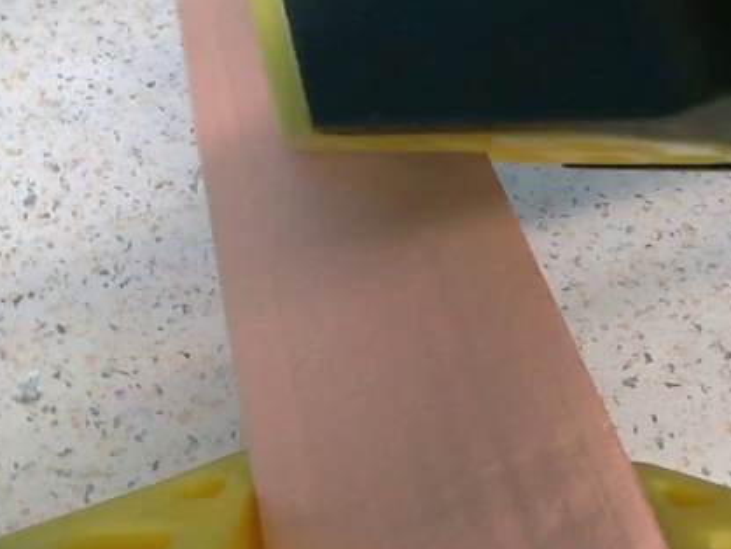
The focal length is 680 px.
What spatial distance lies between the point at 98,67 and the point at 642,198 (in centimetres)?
21.2

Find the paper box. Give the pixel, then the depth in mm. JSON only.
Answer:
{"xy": [403, 354], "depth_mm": 79}

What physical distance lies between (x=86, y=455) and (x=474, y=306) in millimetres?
150

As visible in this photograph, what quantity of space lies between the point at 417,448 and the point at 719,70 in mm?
49

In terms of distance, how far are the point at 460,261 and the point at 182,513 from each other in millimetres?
41

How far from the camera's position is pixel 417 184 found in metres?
0.085

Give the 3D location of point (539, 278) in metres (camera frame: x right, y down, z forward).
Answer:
(0.019, 0.000, 0.074)

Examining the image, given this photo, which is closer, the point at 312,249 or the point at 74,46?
the point at 312,249

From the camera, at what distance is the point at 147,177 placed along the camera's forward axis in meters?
0.242

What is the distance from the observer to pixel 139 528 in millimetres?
74

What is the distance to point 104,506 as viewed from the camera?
0.261 feet

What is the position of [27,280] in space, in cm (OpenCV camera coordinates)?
(-10.4, 0.2, 22.2)

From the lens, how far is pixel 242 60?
0.109 meters

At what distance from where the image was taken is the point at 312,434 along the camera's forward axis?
0.081 m

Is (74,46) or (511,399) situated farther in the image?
(74,46)

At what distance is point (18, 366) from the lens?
0.207 m

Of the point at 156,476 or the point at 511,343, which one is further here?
the point at 156,476

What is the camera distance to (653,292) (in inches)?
8.04
